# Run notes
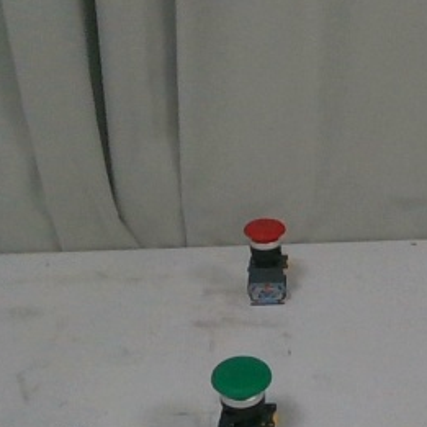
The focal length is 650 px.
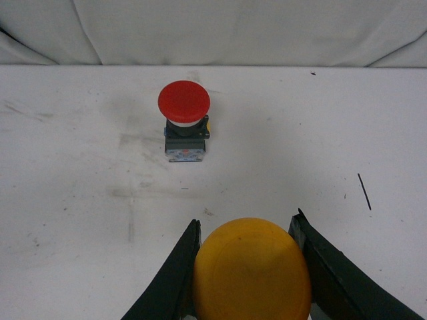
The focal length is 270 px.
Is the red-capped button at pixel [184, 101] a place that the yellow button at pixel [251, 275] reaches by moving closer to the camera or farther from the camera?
Farther

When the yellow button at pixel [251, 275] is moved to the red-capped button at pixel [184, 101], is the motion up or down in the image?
Up

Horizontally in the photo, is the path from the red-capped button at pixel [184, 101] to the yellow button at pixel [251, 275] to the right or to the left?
Right

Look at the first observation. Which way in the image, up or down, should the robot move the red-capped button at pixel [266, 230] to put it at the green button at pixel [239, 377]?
Down

